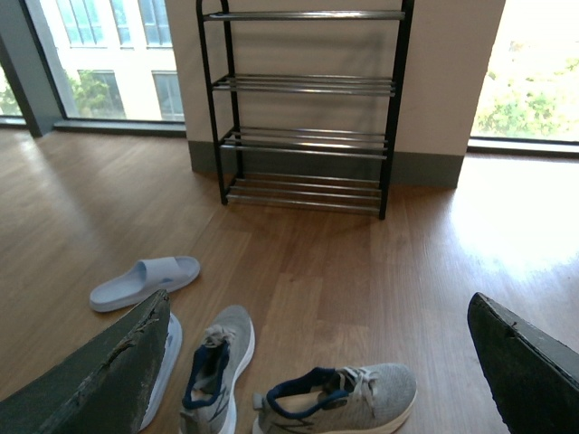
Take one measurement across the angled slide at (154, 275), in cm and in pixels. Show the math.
Actual span ≈ 24.1 cm
Opposite edges: (90, 297), (198, 262)
Apparent span = √((198 - 90)² + (297 - 262)²) = 114 px
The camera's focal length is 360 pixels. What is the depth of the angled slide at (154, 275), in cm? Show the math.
Distance = focal length · actual span / apparent span = 360 · 24.1 / 114 = 76.1 cm
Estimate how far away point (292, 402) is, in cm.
49.5
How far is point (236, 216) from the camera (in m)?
1.07
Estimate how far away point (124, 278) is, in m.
0.82
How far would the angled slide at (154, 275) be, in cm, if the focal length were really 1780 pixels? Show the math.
Distance = focal length · actual span / apparent span = 1780 · 24.1 / 114 = 376.3 cm
